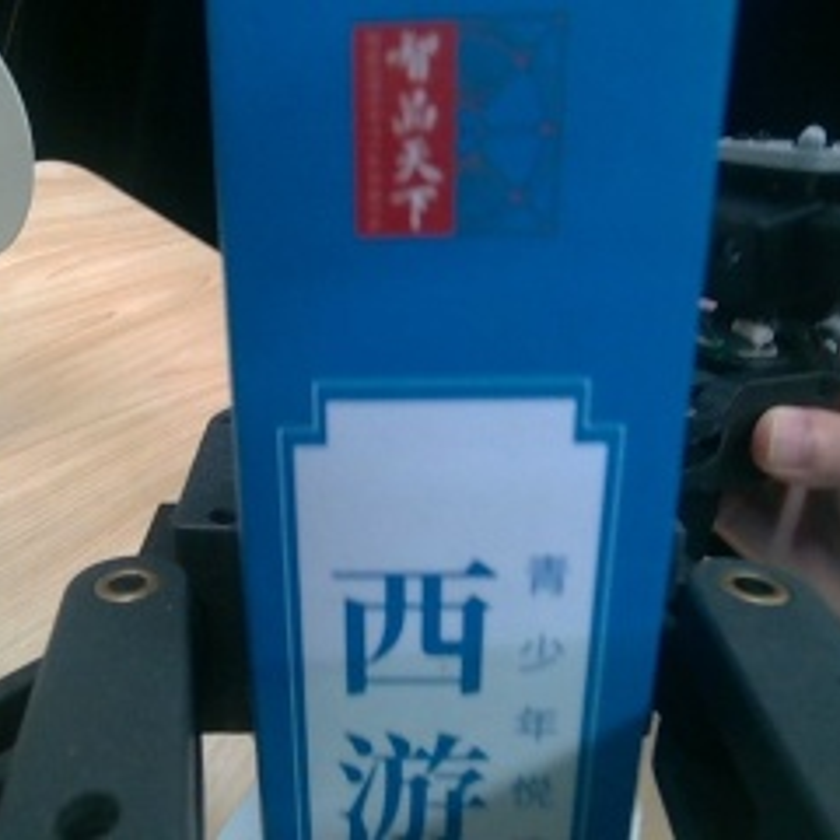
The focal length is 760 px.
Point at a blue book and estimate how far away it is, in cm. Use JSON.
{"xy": [467, 141], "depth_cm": 5.2}
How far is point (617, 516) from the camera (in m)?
0.061
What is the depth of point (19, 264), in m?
0.462
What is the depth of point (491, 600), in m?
0.064
